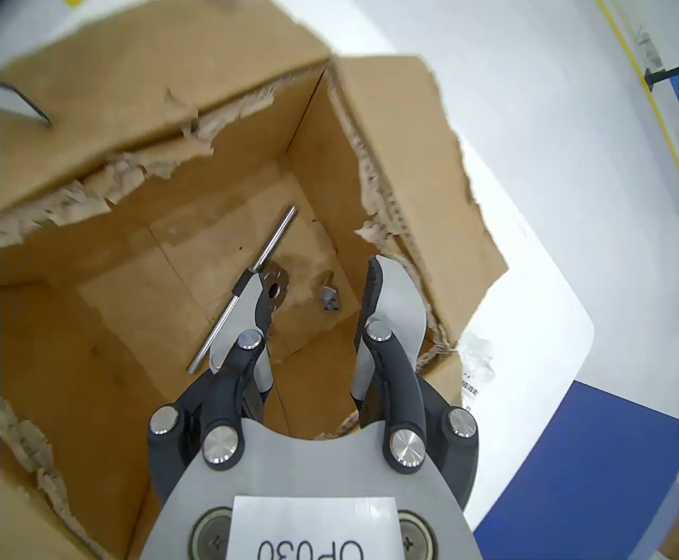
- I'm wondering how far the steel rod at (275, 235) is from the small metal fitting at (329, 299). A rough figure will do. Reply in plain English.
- The segment joining the small metal fitting at (329, 299) and the steel rod at (275, 235) has a length of 100 mm.
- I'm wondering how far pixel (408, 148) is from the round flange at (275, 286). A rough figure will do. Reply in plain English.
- The segment joining the round flange at (275, 286) and pixel (408, 148) has a length of 195 mm.
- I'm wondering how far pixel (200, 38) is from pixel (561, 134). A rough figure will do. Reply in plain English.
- The segment joining pixel (561, 134) and pixel (200, 38) has a length of 1961 mm.
